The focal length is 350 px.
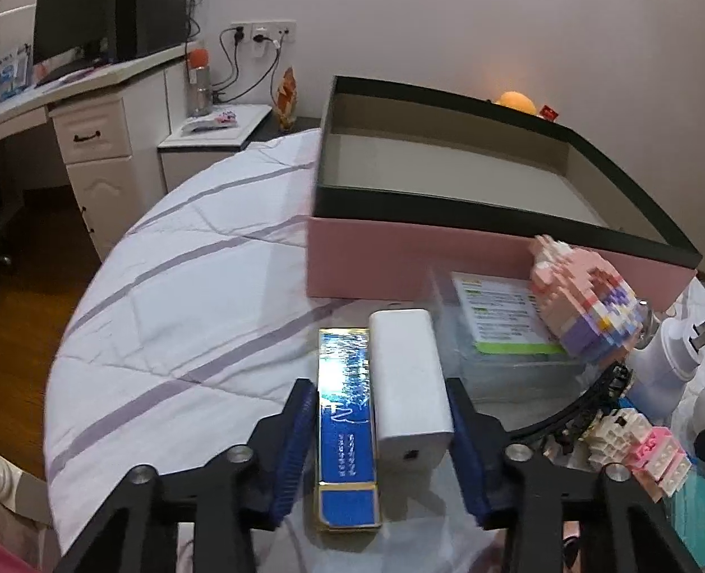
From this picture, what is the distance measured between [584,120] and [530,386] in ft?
5.15

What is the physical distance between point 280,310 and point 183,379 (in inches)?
2.21

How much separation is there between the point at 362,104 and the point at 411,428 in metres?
0.31

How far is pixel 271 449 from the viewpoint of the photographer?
7.9cm

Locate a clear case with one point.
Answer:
(501,338)

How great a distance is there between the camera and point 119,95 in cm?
65.8

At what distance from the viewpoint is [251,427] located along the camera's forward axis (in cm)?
11.8

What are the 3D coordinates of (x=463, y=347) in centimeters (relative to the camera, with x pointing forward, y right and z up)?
(12.0, 4.0, -2.2)

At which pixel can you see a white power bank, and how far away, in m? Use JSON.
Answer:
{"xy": [411, 384], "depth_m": 0.104}

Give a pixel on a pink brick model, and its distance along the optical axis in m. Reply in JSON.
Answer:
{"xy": [590, 305], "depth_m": 0.106}

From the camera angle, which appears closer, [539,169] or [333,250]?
[333,250]

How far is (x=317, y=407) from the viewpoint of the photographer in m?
0.11

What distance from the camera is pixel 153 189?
0.97 m

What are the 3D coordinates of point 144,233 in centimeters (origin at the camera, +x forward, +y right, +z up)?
(19.2, -13.4, 3.5)

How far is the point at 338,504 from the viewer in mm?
90

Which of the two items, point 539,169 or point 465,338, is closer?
point 465,338

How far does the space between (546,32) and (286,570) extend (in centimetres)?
154.3

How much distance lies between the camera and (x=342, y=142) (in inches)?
11.77

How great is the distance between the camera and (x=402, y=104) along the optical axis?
0.31m

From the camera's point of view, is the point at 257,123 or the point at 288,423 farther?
the point at 257,123
